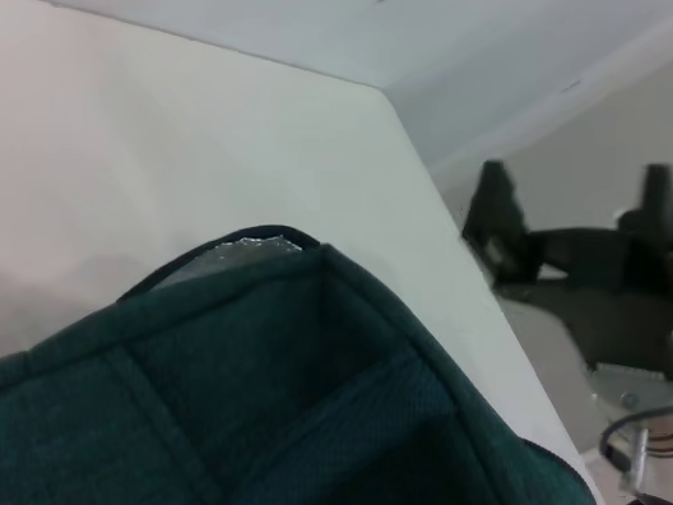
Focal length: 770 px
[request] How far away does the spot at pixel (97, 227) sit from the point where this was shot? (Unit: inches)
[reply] ~17.2 in
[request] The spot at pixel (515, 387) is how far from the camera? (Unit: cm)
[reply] ~83.8 cm
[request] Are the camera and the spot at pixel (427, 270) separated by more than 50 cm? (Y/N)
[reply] Y
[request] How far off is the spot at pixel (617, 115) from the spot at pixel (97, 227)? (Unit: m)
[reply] ~1.296 m
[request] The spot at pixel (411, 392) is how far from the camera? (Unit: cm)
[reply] ~23.2 cm
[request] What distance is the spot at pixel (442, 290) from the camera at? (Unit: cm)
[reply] ~80.5 cm
